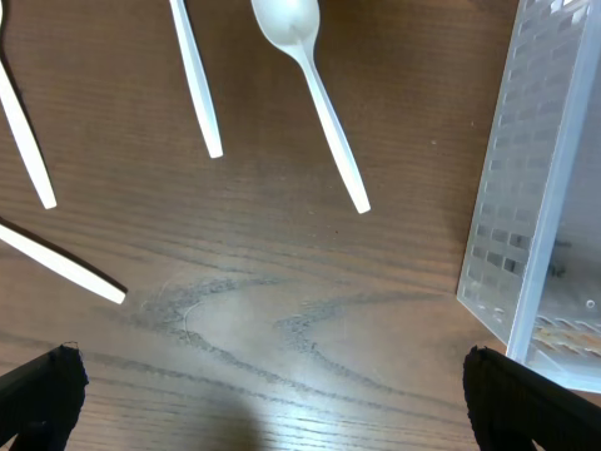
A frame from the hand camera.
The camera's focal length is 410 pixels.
(1) If the image were mistakenly rotated a full 360 degrees, which side of centre would the white container at column 562, row 283 land on, right or left?
Options: right | left
Solution: right
(2) If the white container at column 562, row 283 were pushed sideways toward the image's nearest edge, would it go right or left?
Options: left | right
Solution: right
